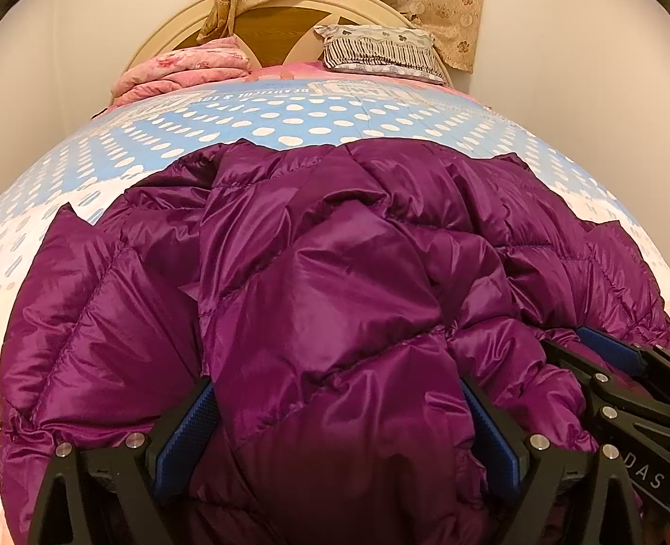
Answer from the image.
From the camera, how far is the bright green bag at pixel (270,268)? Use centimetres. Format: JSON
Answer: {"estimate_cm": null}
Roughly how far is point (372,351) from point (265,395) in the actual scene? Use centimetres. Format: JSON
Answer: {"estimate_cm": 3.2}
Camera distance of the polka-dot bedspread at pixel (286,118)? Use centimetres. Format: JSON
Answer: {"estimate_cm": 39.1}
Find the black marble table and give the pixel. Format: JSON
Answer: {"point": null}
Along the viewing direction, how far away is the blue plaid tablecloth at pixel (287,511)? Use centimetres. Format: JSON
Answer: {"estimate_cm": null}
